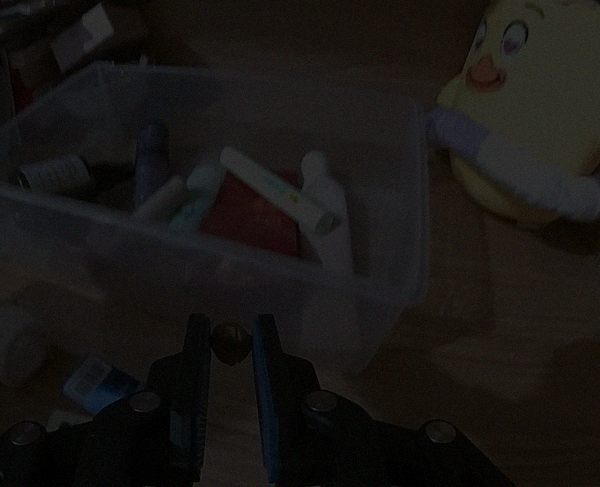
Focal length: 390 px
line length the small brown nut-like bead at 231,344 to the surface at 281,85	18.7 centimeters
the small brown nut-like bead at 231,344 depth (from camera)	12.3 centimeters
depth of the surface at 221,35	33.4 centimeters
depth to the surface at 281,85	24.7 centimeters
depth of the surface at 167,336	19.1 centimeters
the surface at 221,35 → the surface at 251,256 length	29.2 centimeters
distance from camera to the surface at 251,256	13.6 centimeters
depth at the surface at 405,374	18.7 centimeters
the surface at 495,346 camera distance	20.0 centimeters
